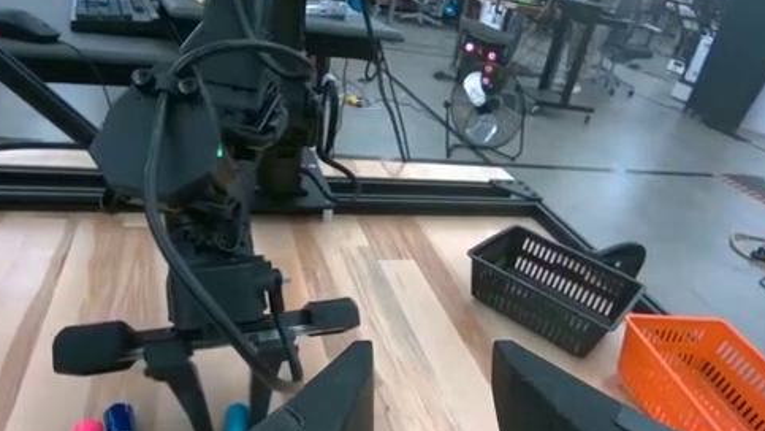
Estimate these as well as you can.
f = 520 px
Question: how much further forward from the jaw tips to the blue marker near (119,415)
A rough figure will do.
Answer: Looks like 18 centimetres.

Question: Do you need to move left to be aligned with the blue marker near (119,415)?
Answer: Yes

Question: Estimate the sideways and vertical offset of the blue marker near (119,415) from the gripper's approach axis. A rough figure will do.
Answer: It's 18 centimetres left and 15 centimetres down in the gripper's frame.

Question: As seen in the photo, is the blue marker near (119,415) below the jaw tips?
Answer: Yes.

